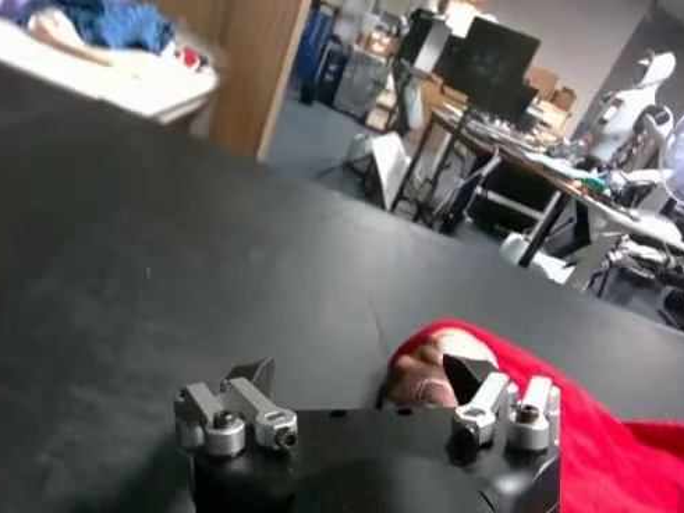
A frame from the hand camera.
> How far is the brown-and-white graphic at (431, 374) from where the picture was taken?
24.2 centimeters from the camera.
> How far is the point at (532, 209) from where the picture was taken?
386.6 centimeters from the camera.
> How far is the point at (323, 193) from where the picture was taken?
54.3 centimeters from the camera.
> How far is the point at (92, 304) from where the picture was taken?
24.8 centimeters from the camera.
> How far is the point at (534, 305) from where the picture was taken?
50.0 centimeters from the camera.
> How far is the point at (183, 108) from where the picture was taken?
79.7 centimeters from the camera.
